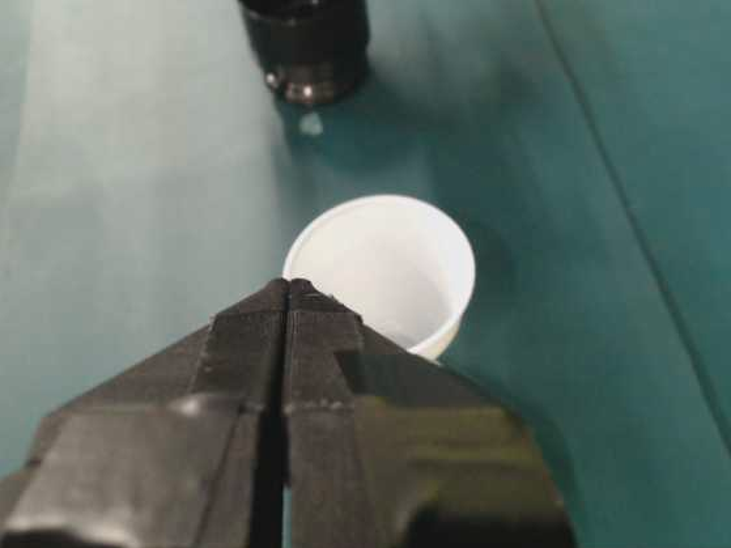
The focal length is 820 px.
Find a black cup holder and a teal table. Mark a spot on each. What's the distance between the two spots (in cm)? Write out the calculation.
Black cup holder: pixel (302, 24), depth ≈ 43.5 cm
Teal table: pixel (92, 219), depth ≈ 47.3 cm
Difference across the image ≈ 15.8 cm
Depth difference = 47.3 - 43.5 = 3.8 cm
Distance = √(difference across the image² + depth difference²) = √(15.8² + 3.8²) = 16.3 cm
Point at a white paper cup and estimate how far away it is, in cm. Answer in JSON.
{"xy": [385, 272], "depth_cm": 37.9}
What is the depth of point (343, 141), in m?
0.47
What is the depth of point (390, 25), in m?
0.53
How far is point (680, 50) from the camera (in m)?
0.47
